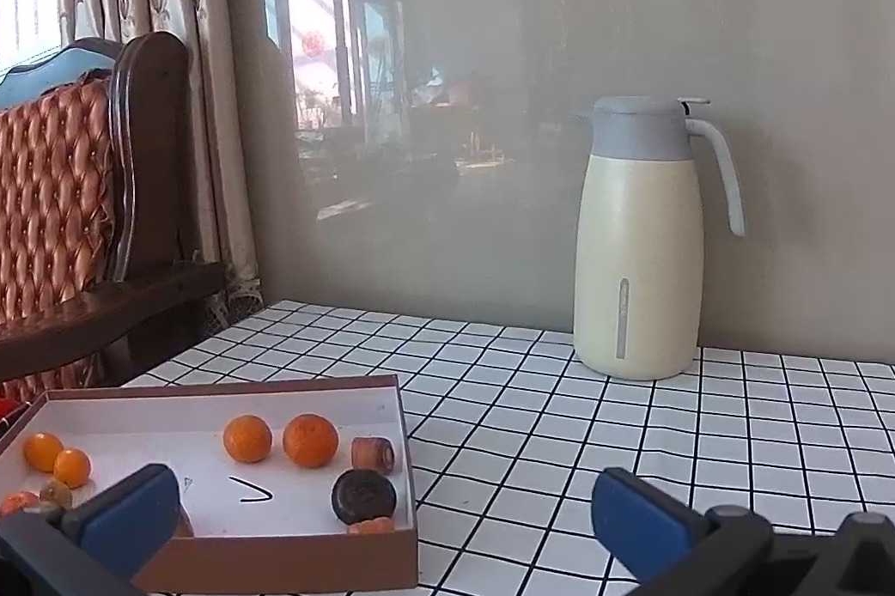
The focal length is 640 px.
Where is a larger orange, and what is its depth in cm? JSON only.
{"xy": [309, 436], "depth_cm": 48.6}
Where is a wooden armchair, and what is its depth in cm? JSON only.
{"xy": [42, 200], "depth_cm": 85.2}
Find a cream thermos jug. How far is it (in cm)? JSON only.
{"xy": [639, 246], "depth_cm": 56.4}
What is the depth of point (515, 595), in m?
0.352
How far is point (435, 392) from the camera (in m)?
0.620
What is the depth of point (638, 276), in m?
0.570
